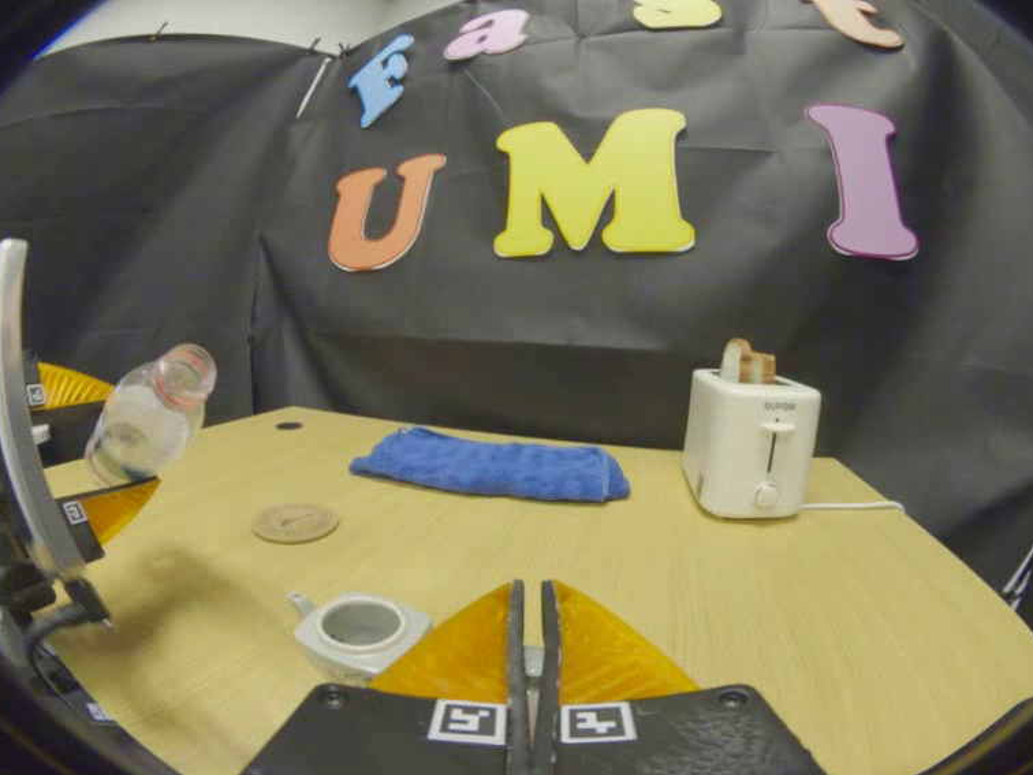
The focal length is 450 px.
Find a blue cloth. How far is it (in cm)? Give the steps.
Location: (429, 459)
Opposite edges: (371, 452), (626, 480)
Apparent span = √((626 - 371)² + (480 - 452)²) = 257 px
True span ≈ 34.7 cm
Depth = focal length × true span / apparent span = 450 × 34.7 / 257 = 60.8 cm
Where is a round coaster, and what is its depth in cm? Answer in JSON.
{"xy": [290, 524], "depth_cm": 40.8}
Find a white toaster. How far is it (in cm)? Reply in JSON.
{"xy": [750, 418], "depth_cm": 43.0}
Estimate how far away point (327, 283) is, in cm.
104.6
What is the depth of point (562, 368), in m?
0.80
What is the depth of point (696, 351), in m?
0.68
